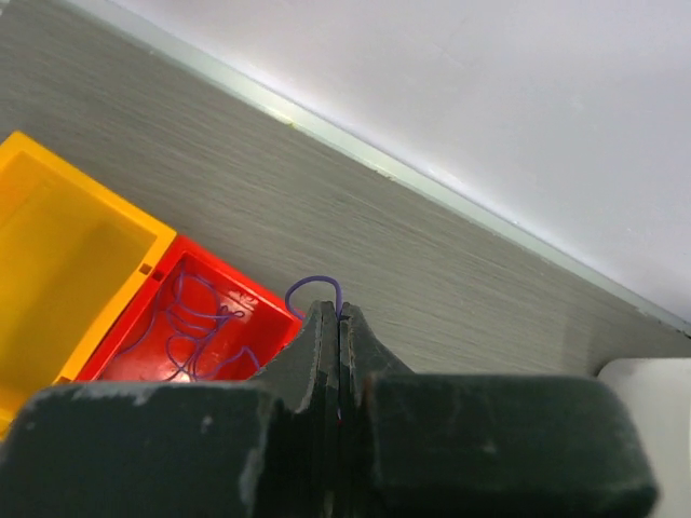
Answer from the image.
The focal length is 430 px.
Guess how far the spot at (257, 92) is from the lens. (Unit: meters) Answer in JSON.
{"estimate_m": 0.450}
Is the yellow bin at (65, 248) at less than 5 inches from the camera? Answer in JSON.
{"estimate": false}
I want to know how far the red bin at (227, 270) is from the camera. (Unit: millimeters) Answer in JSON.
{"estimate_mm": 326}
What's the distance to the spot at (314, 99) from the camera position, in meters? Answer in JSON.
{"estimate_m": 0.467}
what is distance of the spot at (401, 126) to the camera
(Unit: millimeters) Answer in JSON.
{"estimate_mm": 473}
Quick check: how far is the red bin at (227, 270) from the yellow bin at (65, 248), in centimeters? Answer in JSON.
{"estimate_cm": 14.1}
